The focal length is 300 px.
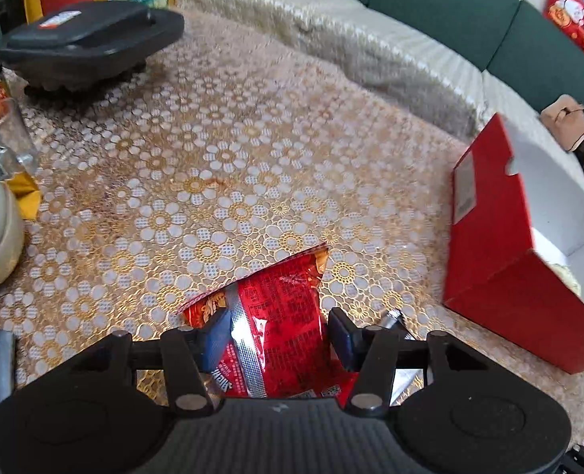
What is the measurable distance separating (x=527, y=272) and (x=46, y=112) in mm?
522

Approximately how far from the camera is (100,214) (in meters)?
0.213

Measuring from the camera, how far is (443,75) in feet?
2.327

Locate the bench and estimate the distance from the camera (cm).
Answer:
(243, 145), 28.4 cm

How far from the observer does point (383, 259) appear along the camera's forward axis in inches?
9.88

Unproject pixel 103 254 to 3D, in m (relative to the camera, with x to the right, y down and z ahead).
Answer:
(-0.145, 0.013, 0.197)

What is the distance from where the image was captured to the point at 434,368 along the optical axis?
0.246 ft

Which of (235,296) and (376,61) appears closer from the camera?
(235,296)

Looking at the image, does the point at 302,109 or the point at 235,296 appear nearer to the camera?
the point at 235,296

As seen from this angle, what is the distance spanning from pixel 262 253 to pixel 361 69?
0.831 meters

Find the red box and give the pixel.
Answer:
(494, 256)

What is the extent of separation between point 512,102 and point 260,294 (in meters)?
1.257

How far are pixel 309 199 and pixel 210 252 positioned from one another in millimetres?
101

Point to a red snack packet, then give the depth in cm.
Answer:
(279, 316), 13.7 cm

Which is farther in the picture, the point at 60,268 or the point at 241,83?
the point at 241,83

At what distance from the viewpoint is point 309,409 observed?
0.060m

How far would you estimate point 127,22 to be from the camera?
0.226 meters

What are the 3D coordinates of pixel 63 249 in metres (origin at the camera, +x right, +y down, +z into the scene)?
(-0.183, 0.009, 0.189)

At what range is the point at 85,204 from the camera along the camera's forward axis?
0.699ft

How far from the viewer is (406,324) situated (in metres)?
0.224
